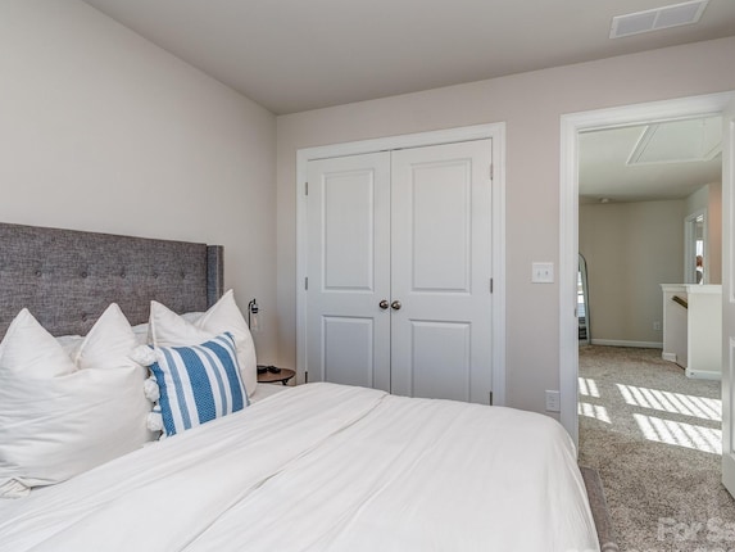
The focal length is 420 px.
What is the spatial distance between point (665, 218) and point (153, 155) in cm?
730

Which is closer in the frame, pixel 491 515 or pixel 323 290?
pixel 491 515

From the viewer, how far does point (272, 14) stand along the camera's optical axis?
2.12 meters

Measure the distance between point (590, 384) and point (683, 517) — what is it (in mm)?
2631

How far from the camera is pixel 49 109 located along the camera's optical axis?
1866 millimetres

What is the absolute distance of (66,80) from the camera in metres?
1.93

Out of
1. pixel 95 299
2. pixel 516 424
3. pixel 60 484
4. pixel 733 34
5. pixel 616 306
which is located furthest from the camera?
pixel 616 306

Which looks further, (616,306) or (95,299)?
(616,306)

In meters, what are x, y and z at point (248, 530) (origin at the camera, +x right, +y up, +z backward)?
(-0.25, -0.53, -0.88)

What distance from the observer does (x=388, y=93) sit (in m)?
3.00

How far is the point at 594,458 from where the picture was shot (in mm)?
2525

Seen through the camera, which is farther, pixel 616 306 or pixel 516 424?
pixel 616 306

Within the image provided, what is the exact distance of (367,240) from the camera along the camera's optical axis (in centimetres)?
314

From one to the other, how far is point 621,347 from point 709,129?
13.3 ft

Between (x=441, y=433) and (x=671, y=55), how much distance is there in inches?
97.7

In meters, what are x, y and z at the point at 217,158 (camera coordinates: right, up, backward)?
(-0.97, 0.76, -2.80)

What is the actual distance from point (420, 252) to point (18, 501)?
93.8 inches

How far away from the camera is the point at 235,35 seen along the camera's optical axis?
2298mm

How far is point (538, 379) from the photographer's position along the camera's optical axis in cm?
264

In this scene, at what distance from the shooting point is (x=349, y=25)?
2.19 metres

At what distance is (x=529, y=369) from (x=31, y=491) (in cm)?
246

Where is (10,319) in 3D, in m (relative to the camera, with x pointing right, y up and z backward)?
(-1.32, -0.16, -1.61)

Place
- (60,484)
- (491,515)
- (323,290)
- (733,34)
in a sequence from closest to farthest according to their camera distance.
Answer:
1. (491,515)
2. (60,484)
3. (733,34)
4. (323,290)
